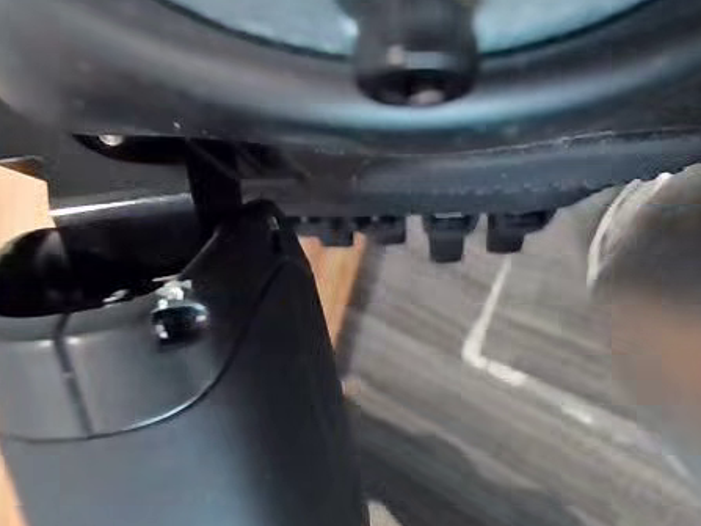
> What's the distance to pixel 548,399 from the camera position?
67.6 centimeters.
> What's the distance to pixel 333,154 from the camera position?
6.7 centimeters.
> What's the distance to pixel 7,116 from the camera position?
6.5 centimeters.
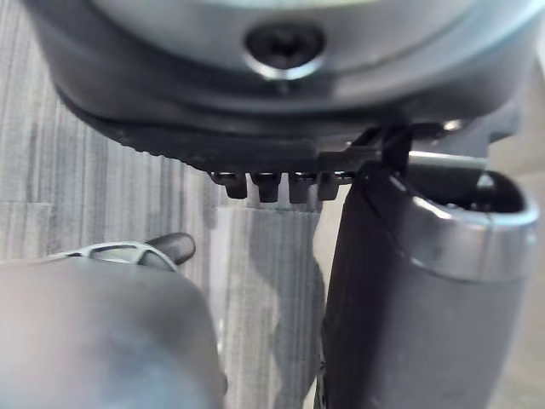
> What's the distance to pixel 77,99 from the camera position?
5.1 centimeters.
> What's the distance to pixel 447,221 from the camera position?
4.2 centimeters.
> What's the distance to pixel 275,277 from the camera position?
61.2 centimeters.
